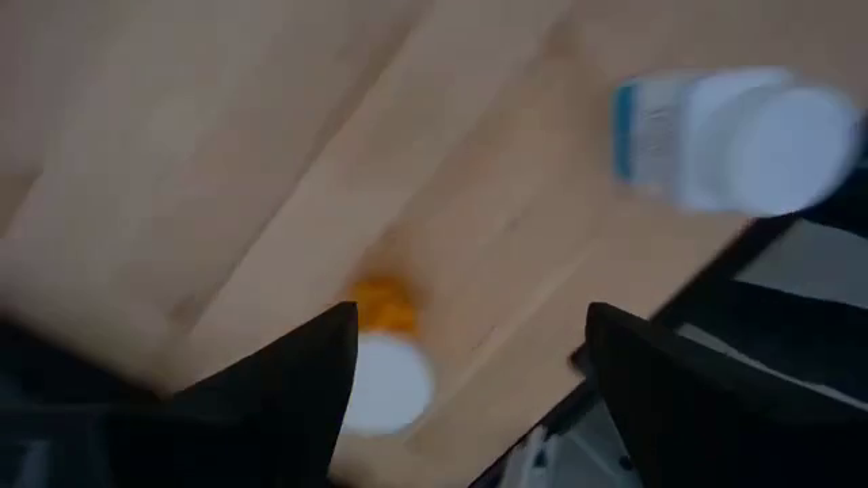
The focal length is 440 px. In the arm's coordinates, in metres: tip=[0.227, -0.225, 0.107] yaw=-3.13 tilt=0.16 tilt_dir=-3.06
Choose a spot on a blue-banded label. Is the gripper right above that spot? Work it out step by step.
Blue-banded label: pixel (654, 136)
Spot straight below the gripper: (421, 209)
Offset right in the picture ≈ 0.087 m
Offset up in the picture ≈ 0.038 m
Picture right, in the arm's axes = (cos(yaw), sin(yaw)) = (cos(-3.13), sin(-3.13)) = (-1.000, -0.012)
Picture up, in the arm's axes = (-sin(yaw), cos(yaw)) = (0.012, -1.000)
Move = offset right × picture right + offset up × picture up = 0.087 × (-1.000, -0.012) + 0.038 × (0.012, -1.000) = (-0.087, -0.039) m
Goal = tip + move = (0.227, -0.225) + (-0.087, -0.039) = (0.140, -0.264) m
Distance to move = √((-0.087)² + (-0.039)²) = 0.095 m
Lined up (within 0.02 m)? 0.095 ≥ 0.02, so no
